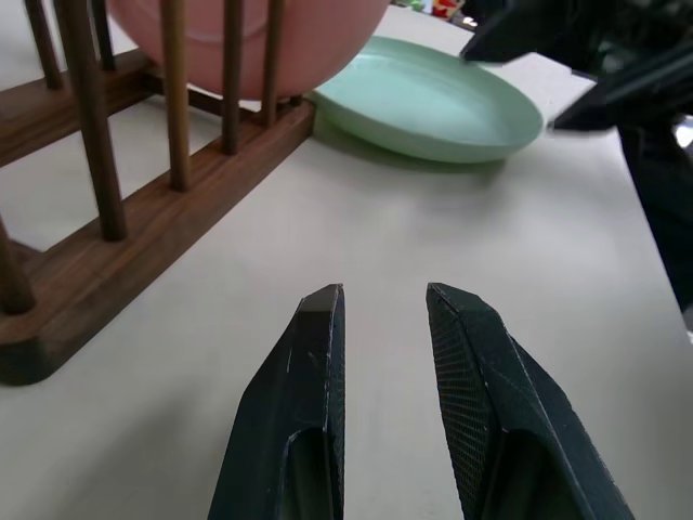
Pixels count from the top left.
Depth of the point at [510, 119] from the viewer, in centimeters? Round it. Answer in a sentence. Seen from the camera, the point at [510, 119] lies at a depth of 34 centimeters.
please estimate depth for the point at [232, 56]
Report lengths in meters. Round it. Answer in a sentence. The distance from the camera to the point at [232, 56] is 0.18 meters.
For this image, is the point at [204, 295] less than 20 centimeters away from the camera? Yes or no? Yes
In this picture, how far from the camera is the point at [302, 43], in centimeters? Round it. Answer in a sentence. The camera is separated from the point at [302, 43] by 21 centimeters.
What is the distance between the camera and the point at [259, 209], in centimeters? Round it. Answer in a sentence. Looking through the camera, the point at [259, 209] is about 21 centimeters away.
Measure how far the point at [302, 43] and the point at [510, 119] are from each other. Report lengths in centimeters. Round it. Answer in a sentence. The 3D distance between the point at [302, 43] and the point at [510, 119] comes to 20 centimeters.
